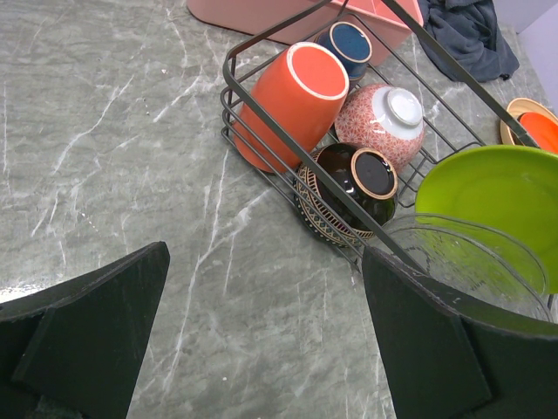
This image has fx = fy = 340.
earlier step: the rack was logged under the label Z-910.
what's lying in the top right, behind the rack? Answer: a dark grey-blue cloth
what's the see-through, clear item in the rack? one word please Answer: bowl
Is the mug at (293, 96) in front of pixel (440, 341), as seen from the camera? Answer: no
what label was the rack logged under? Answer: the rack was logged under Z-910.
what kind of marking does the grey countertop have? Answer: it has pale, marble-like veins running across it.
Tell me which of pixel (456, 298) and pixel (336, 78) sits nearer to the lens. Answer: The nearer one is pixel (456, 298).
